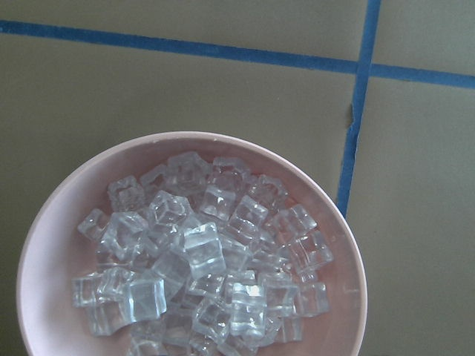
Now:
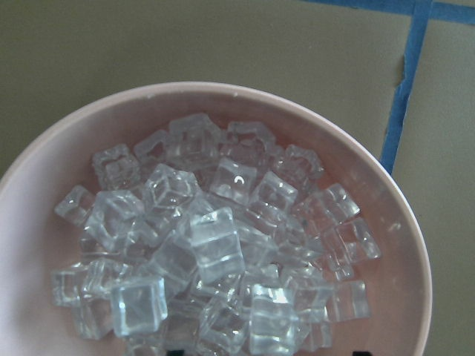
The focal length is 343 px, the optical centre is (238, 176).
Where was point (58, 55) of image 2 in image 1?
[79, 107]
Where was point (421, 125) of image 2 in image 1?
[370, 158]
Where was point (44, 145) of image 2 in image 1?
[78, 177]
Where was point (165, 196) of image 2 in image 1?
[165, 215]
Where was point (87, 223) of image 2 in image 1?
[103, 238]
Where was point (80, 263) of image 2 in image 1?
[96, 272]
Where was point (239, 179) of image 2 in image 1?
[221, 200]
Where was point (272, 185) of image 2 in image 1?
[248, 205]
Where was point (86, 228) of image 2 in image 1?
[102, 242]
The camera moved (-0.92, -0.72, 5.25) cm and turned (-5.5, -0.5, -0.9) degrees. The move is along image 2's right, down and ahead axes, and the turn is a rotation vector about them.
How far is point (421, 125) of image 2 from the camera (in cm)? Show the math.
Same point in image 1: (370, 158)
Lens distortion: small
Corrected for the turn = (370, 158) rotated by (5.5, 0.5, 0.9) degrees = (375, 127)
Shift in x = 375 - 421 = -46 px
Pixels from centre = 375 - 238 = 137 px
Depth = (focal length * move right - pixels from centre * move ahead) / shift = (343 * (-0.92) - 137 * 5.25) / (-46) = (-315.56 - 719.25) / (-46) = -1034.81 / (-46) = 22.5 cm
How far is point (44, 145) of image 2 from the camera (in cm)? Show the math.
Same point in image 1: (78, 177)
Lens distortion: small
Corrected for the turn = (78, 177) rotated by (5.5, 0.5, 0.9) degrees = (81, 142)
Shift in x = 81 - 44 = 37 px
Pixels from centre = 81 - 238 = -157 px
Depth = (focal length * move right - pixels from centre * move ahead) / shift = (343 * (-0.92) - (-157) * 5.25) / 37 = (-315.56 - (-824.25)) / 37 = 508.69 / 37 = 13.7 cm
